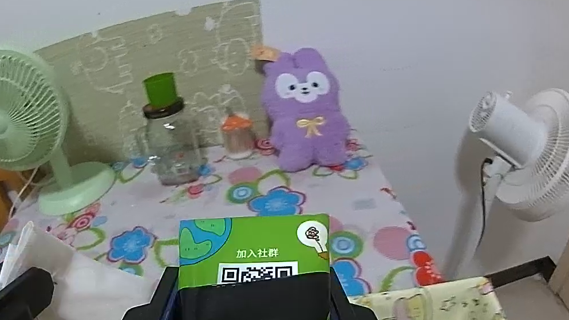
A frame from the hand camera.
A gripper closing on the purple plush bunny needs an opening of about 119mm.
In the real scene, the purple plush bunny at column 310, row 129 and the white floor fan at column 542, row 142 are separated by 469mm, point to point.
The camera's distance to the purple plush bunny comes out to 556mm.
